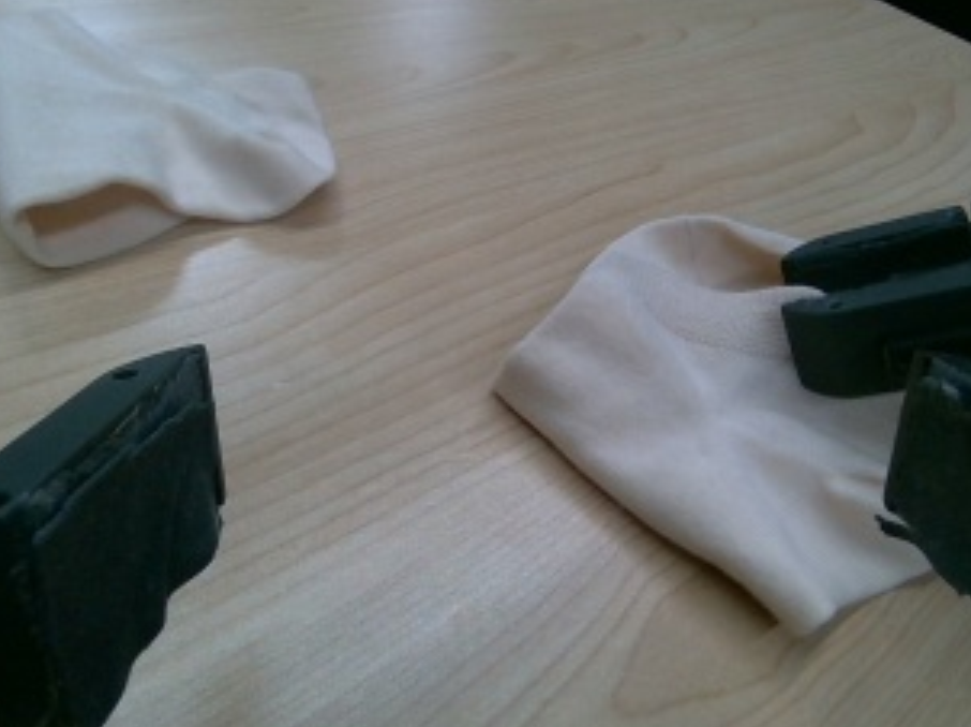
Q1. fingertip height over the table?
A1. 0.040 metres

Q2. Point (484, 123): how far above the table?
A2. 0.000 metres

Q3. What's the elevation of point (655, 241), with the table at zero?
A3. 0.024 metres

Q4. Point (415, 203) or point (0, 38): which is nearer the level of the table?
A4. point (415, 203)

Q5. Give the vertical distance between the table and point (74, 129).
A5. 0.022 metres

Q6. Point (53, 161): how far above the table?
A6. 0.021 metres

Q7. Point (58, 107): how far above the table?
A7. 0.023 metres

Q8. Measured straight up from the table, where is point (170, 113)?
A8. 0.017 metres

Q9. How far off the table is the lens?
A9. 0.122 metres

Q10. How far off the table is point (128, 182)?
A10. 0.017 metres

